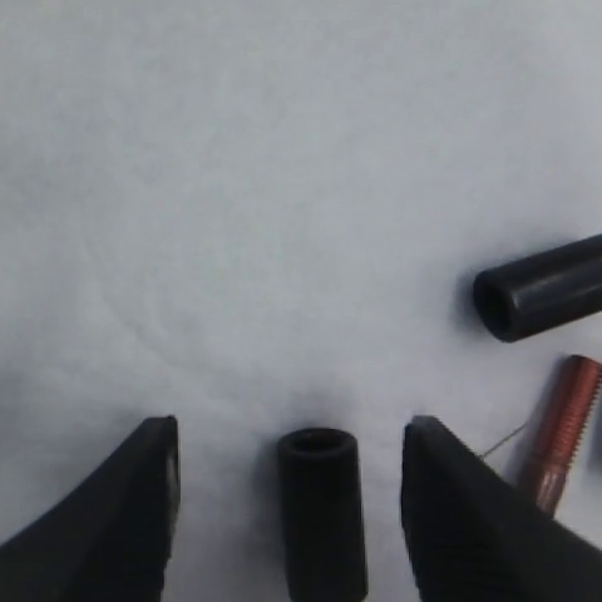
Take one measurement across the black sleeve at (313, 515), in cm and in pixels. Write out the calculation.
Real size ≈ 1.7 cm
Edges: (281, 518), (361, 512)
Size in the image = √((361 - 281)² + (518 - 512)²) = 80 px
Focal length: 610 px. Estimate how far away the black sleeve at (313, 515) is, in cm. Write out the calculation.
Depth = focal length × real size / size in the image = 610 × 1.7 / 80 = 13.0 cm
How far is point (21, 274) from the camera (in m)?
0.128
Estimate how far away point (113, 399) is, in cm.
13.5
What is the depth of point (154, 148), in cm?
13.2
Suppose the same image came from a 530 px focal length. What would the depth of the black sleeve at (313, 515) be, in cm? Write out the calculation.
Depth = focal length × real size / size in the image = 530 × 1.7 / 80 = 11.3 cm
